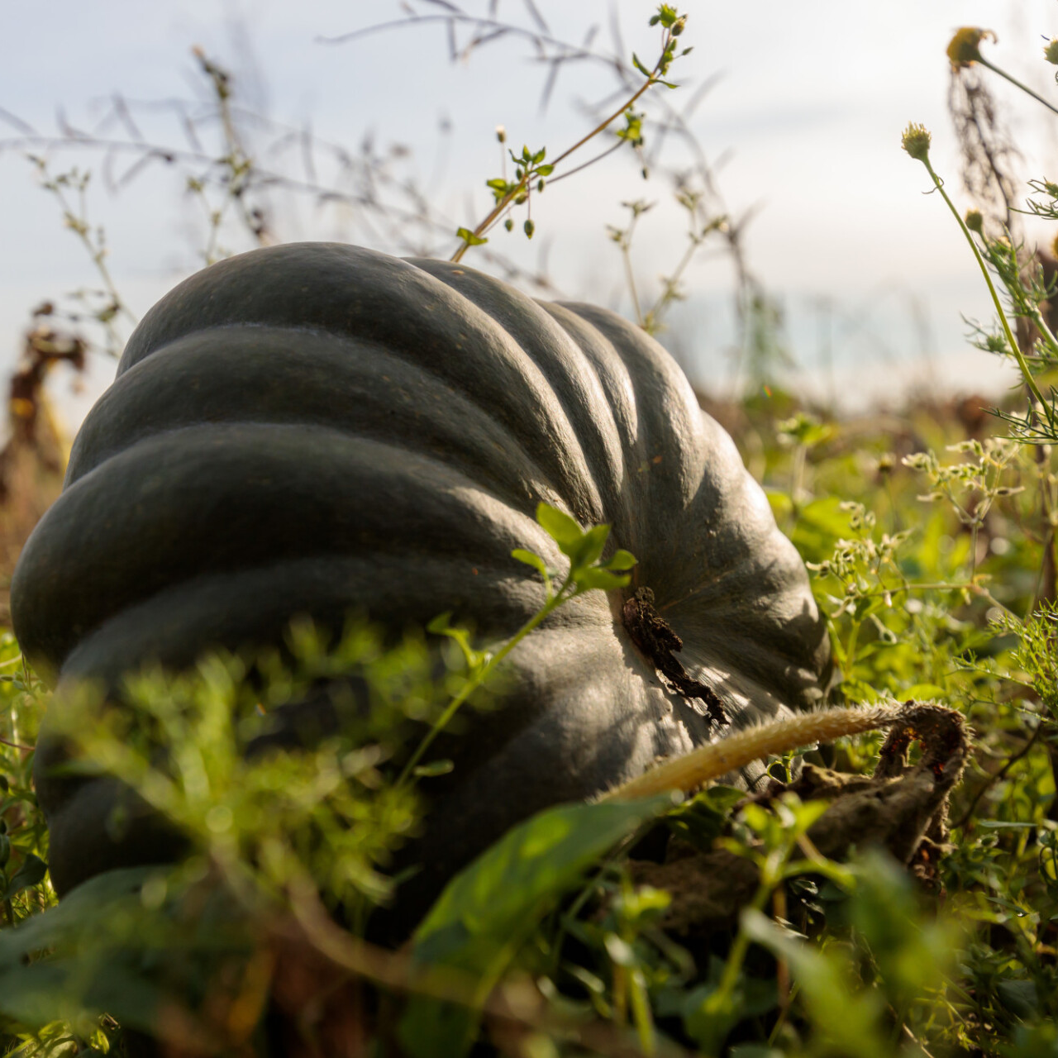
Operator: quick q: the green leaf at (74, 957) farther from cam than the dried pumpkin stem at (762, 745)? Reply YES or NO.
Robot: NO
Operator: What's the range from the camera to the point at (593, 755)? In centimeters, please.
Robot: 42.3 cm
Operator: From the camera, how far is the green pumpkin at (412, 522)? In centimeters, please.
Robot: 43.4 cm
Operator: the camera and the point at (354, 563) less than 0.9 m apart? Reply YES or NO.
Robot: YES
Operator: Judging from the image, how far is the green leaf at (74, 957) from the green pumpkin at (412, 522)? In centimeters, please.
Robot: 17.5 cm
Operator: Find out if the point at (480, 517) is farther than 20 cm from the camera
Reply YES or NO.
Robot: YES
